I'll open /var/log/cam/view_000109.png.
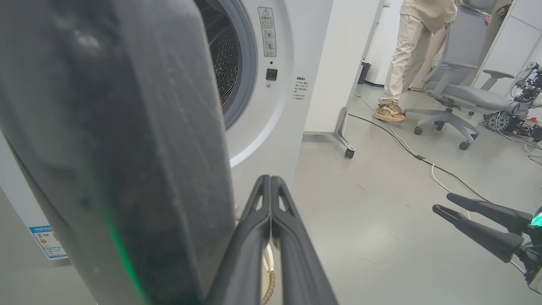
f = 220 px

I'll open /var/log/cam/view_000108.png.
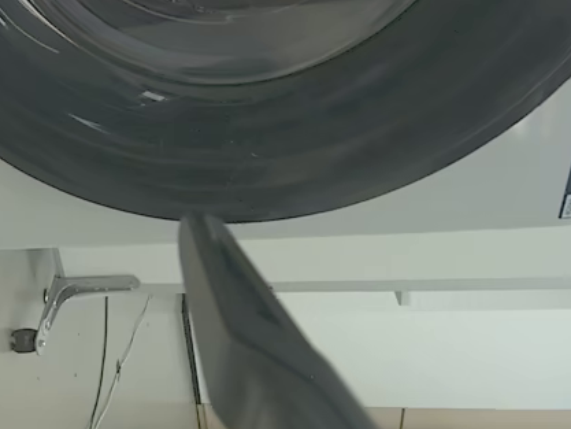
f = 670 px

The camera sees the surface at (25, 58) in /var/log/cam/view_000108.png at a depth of 41.0 cm.
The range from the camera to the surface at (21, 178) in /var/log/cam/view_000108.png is 49.1 cm.
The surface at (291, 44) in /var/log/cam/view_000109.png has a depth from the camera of 39.6 cm.
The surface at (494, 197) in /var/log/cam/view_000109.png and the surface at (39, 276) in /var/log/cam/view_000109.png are 174.3 cm apart.
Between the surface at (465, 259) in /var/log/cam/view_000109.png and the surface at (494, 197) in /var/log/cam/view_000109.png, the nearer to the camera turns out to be the surface at (465, 259) in /var/log/cam/view_000109.png.
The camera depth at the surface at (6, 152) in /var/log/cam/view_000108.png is 43.8 cm.
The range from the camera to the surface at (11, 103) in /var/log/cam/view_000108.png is 41.8 cm.
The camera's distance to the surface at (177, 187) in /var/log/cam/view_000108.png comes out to 45.5 cm.
